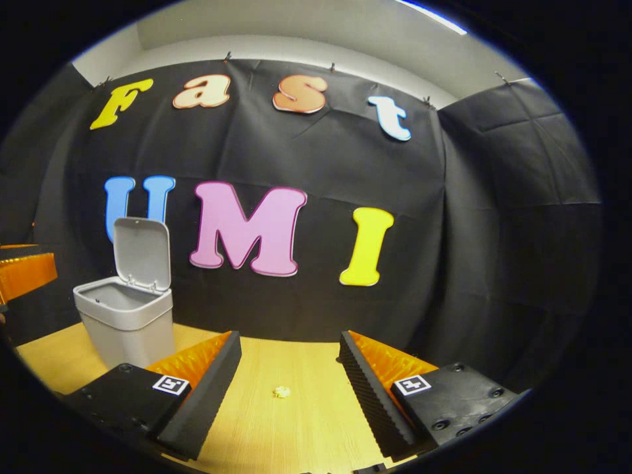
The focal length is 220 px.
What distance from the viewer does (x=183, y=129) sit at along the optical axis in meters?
0.555

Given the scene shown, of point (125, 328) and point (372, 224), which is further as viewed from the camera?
point (372, 224)

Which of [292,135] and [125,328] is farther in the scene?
[292,135]

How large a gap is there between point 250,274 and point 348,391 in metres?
0.544

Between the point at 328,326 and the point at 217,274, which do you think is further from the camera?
the point at 328,326

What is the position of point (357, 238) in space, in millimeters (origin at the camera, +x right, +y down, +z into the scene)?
(152, 6, 753)

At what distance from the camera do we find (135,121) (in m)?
0.446

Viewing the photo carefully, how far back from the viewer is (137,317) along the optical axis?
26.5 centimetres

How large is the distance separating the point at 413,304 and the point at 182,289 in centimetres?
97.6

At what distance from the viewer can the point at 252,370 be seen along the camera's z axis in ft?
1.632

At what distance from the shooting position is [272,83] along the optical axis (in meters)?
0.650

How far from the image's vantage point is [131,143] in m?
0.465

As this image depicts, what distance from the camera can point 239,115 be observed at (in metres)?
0.616

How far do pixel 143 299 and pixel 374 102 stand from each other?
1.213 meters

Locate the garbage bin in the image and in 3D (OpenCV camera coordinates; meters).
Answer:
[126, 323], at (-0.344, 0.186, 0.241)

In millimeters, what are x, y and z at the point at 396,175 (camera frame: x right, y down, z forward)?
(336, -282, 789)

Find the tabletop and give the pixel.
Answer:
[282, 428]

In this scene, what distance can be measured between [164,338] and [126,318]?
0.516ft

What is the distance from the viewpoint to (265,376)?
48.3 centimetres
